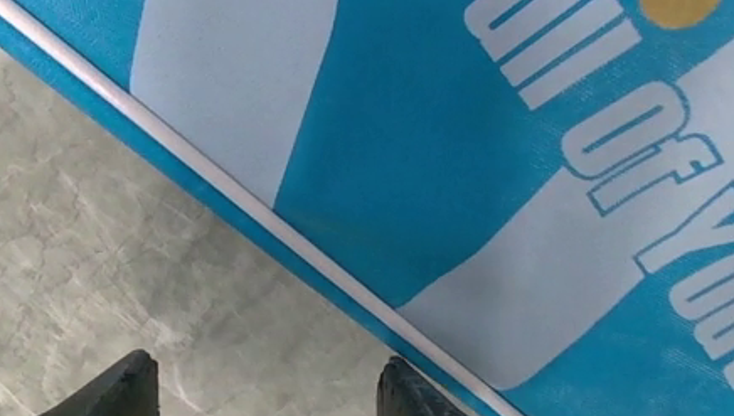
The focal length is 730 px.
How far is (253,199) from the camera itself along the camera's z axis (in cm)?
12.9

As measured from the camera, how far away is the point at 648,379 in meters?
0.143

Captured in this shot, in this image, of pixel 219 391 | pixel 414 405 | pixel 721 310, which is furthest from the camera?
pixel 219 391

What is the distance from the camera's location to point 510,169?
12.4 cm

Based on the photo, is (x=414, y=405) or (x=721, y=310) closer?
(x=414, y=405)

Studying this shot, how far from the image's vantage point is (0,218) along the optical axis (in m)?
0.145

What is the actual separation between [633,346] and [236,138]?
8.3 centimetres

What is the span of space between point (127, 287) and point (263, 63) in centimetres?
6.3

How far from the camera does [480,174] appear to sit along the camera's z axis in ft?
0.409

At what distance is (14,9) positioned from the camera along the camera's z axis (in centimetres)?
11.6

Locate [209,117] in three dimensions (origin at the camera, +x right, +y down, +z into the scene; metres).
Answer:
(-0.027, -0.015, 0.123)

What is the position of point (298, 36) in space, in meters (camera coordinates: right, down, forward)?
(-0.011, -0.026, 0.116)

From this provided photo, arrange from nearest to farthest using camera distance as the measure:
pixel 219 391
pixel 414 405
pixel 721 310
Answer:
pixel 414 405 → pixel 721 310 → pixel 219 391

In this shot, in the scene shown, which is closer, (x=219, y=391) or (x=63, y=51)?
(x=63, y=51)

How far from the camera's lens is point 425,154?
0.124 meters

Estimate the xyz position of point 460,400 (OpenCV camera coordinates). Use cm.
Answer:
(1.8, 3.9, 14.5)

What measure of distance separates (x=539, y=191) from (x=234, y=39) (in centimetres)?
5.6

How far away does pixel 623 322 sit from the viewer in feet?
0.451

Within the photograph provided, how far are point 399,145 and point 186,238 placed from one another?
51 mm

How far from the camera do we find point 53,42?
0.390 ft

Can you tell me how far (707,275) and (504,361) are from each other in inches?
1.52
